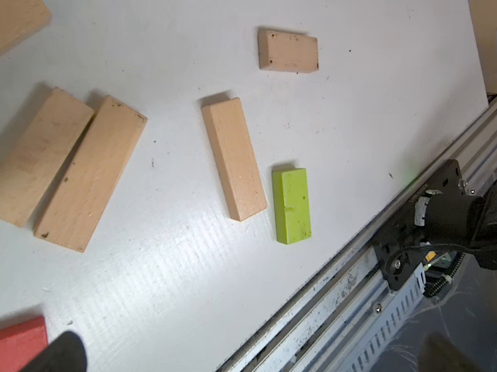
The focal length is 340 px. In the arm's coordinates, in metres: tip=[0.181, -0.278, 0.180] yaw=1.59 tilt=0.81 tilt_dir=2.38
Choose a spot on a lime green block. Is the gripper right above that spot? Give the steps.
Lime green block: pixel (293, 218)
Spot straight below the gripper: (108, 254)
Error right in the picture ≈ 0.146 m
Error up in the picture ≈ 0.013 m
Picture right, in the arm's axes = (cos(yaw), sin(yaw)) = (cos(1.59), sin(1.59)) = (-0.019, 1.000)
Picture up, in the arm's axes = (-sin(yaw), cos(yaw)) = (-1.000, -0.019)
Move = error right · picture right + error up · picture up = 0.146 · (-0.019, 1.000) + 0.013 · (-1.000, -0.019) = (-0.016, 0.146) m
Target = tip + move = (0.181, -0.278) + (-0.016, 0.146) = (0.165, -0.132) m
Length of the move = √((-0.016)² + 0.146²) = 0.147 m
Lined up (within 0.02 m)? 0.147 ≥ 0.02, so no
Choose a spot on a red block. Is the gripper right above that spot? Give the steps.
Red block: pixel (11, 345)
Spot straight below the gripper: (108, 254)
Error right in the picture ≈ -0.051 m
Error up in the picture ≈ -0.038 m
Picture right, in the arm's axes = (cos(yaw), sin(yaw)) = (cos(1.59), sin(1.59)) = (-0.019, 1.000)
Picture up, in the arm's axes = (-sin(yaw), cos(yaw)) = (-1.000, -0.019)
Move = error right · picture right + error up · picture up = -0.051 · (-0.019, 1.000) + (-0.038) · (-1.000, -0.019) = (0.039, -0.050) m
Target = tip + move = (0.181, -0.278) + (0.039, -0.050) = (0.220, -0.328) m
Length of the move = √(0.039² + (-0.050)²) = 0.063 m
Lined up (within 0.02 m)? 0.063 ≥ 0.02, so no
